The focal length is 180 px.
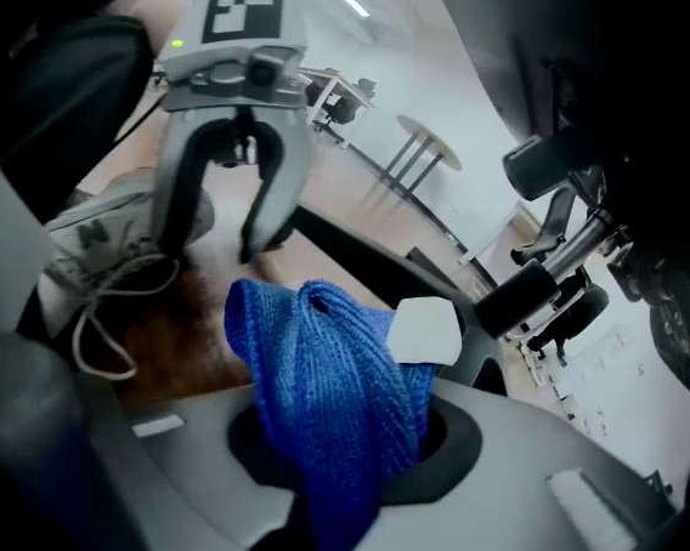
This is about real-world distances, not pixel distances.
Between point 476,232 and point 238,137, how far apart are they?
2630 millimetres

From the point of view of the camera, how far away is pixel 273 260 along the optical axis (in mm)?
304

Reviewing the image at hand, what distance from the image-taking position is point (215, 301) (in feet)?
0.686

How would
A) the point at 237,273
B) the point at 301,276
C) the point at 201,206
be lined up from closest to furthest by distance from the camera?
1. the point at 201,206
2. the point at 237,273
3. the point at 301,276

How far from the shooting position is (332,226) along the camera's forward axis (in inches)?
8.79

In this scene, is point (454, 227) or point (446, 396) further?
point (454, 227)

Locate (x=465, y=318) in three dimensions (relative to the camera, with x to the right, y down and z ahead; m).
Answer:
(0.122, 0.044, 0.160)

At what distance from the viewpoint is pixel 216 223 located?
0.914 feet

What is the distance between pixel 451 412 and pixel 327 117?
3682mm

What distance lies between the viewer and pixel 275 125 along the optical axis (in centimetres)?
10.1

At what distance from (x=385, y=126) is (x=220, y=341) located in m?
3.192

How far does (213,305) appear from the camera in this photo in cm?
20.4

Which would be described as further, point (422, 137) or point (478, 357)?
point (422, 137)

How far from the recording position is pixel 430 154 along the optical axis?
199.5 cm

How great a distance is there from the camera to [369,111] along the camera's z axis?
91.01 inches

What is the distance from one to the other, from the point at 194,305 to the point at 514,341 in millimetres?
1589

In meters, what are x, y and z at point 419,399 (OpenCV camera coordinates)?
(0.028, 0.049, 0.060)

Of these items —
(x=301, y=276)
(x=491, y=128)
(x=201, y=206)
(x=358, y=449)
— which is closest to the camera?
(x=358, y=449)

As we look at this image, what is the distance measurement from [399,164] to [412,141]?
0.351m

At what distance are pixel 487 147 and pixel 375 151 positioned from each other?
61.84 inches

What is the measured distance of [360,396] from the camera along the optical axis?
0.060m

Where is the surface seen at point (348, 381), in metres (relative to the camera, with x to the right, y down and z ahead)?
(0.001, 0.039, 0.062)

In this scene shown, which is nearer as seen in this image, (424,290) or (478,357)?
(478,357)
